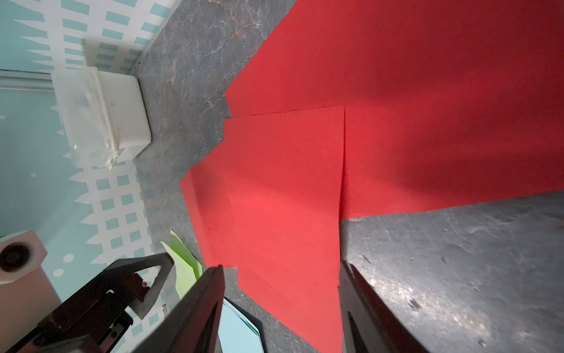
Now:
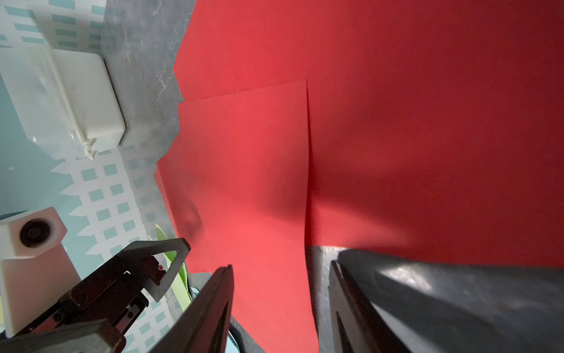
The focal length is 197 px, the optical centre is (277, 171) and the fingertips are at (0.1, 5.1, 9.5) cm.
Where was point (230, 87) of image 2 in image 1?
[279, 108]
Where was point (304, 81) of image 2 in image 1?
[343, 106]
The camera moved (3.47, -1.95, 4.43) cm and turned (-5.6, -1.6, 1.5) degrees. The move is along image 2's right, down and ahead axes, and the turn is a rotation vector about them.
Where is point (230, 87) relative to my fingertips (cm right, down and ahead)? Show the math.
In image 1: (279, 108)
Lens distortion: small
With the camera's turn undone = (279, 108) rotated by (5.6, 1.6, -1.5) degrees = (283, 86)
Parallax in x = 283 - 230 = 53 px
Pixels from centre = 283 - 277 = 6 px
Depth = (focal length × move right - pixels from centre × move ahead) / parallax = (197 × 3.47 - 6 × 4.43) / 53 = (683.59 - 26.58) / 53 = 657.01 / 53 = 12.4 cm
Right of the camera ≈ -3.0 cm
Down from the camera ≈ -4.9 cm
From the fingertips = (right, down, depth) - fingertips = (-3.0, -4.9, 12.4) - (0.1, 5.1, 9.5) = (-3.1, -10.0, 2.9) cm
Is that point where the fingertips would close? no
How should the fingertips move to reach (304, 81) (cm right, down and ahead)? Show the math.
In image 1: (343, 106)
Lens distortion: small
With the camera's turn undone = (343, 106) rotated by (5.6, 1.6, -1.5) degrees = (350, 81)
Parallax in x = 350 - 304 = 46 px
Pixels from centre = 350 - 277 = 73 px
Depth = (focal length × move right - pixels from centre × move ahead) / parallax = (197 × 3.47 - 73 × 4.43) / 46 = (683.59 - 323.39) / 46 = 360.2 / 46 = 7.8 cm
Right of the camera ≈ 1.1 cm
Down from the camera ≈ -3.3 cm
From the fingertips = (right, down, depth) - fingertips = (1.1, -3.3, 7.8) - (0.1, 5.1, 9.5) = (1.0, -8.4, -1.7) cm
Is that point where the fingertips would close? no
